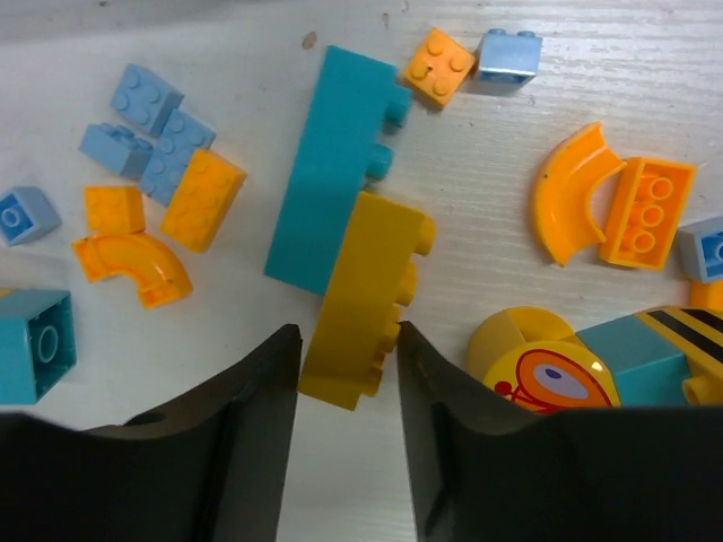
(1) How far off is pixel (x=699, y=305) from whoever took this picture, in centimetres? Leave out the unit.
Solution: 14.0
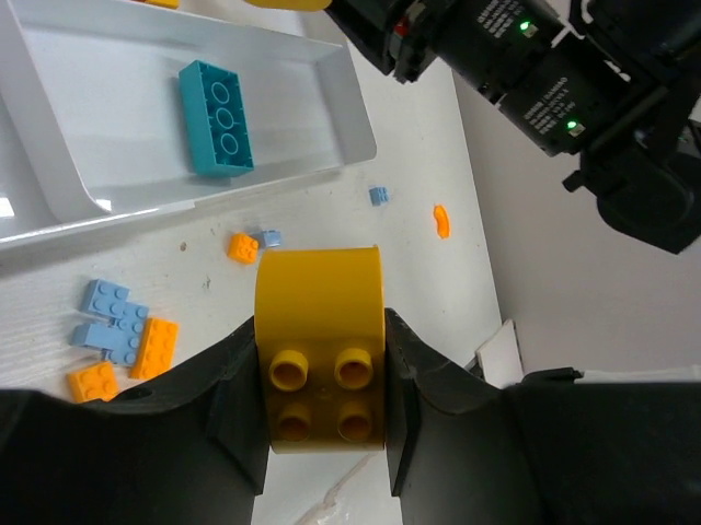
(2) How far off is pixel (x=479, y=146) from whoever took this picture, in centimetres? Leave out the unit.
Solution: 73.9
